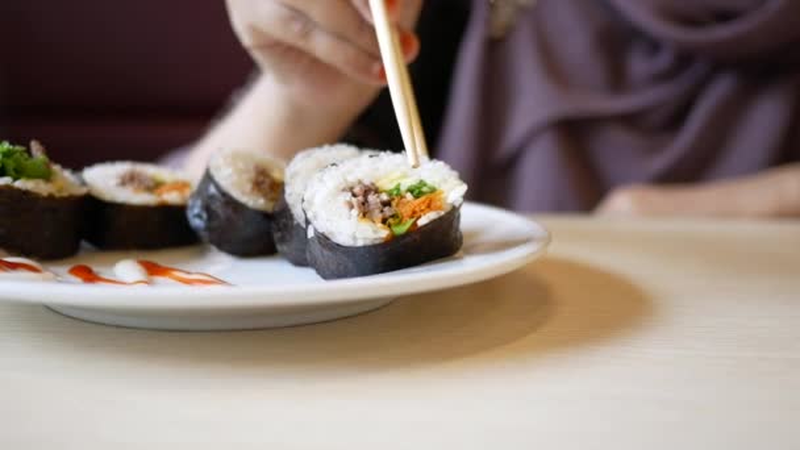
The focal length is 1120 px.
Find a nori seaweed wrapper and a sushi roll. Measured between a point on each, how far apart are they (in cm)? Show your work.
Nori seaweed wrapper: at (387, 251), depth ≈ 33.1 cm
Sushi roll: at (382, 215), depth ≈ 33.7 cm
Difference in the image plane ≈ 1.1 cm
Depth difference = 33.7 - 33.1 = 0.6 cm
Distance = √(difference in the image plane² + depth difference²) = √(1.1² + 0.6²) = 1.3 cm
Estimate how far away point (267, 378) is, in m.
0.287
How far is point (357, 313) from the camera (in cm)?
32.9
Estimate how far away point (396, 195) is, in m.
0.341
